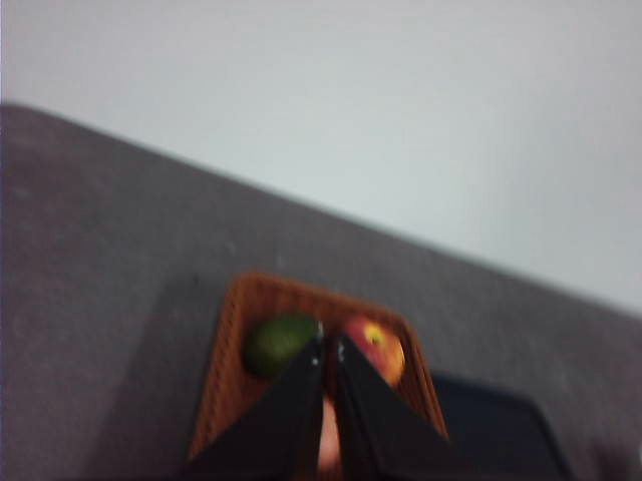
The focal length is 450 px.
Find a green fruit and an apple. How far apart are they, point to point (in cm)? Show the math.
Green fruit: at (275, 340), depth ≈ 39.1 cm
Apple: at (375, 340), depth ≈ 41.3 cm
Gap across the image ≈ 8.8 cm
Depth gap = 41.3 - 39.1 = 2.2 cm
Straight-line distance = √(gap across the image² + depth gap²) = √(8.8² + 2.2²) = 9.1 cm
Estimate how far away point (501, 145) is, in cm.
73.9
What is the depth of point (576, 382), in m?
0.654
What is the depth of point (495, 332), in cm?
68.0
